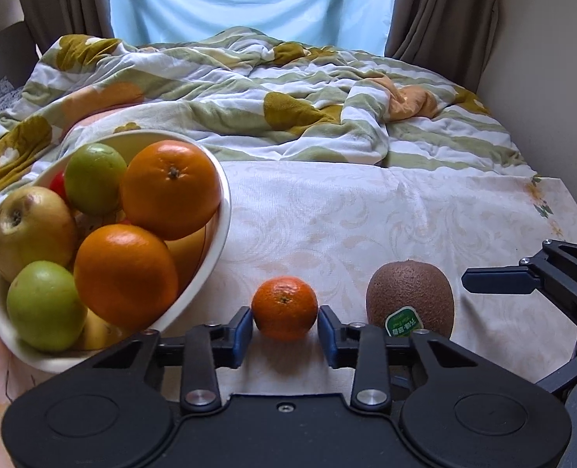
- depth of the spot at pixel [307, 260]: 187 mm.
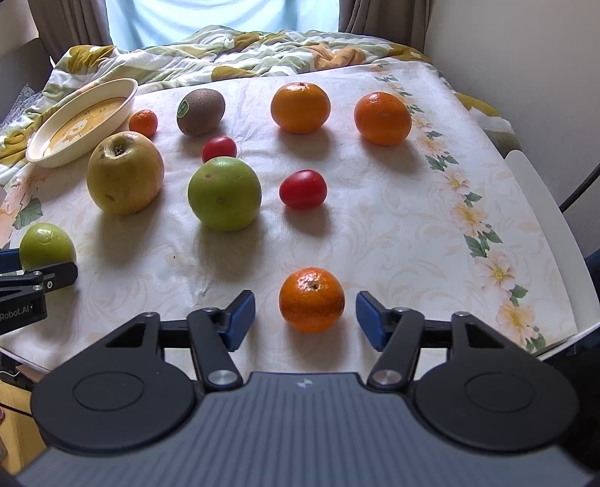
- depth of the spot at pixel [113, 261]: 179 mm.
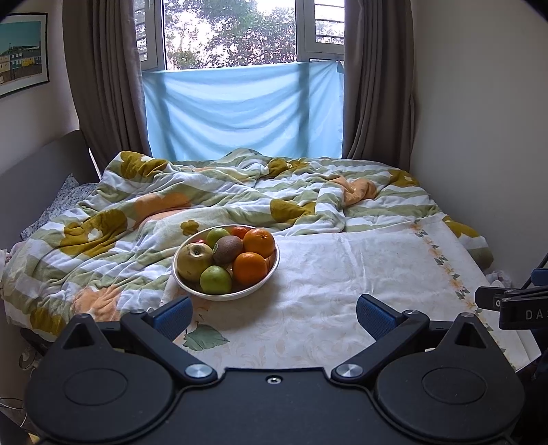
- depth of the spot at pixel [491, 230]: 768 mm.
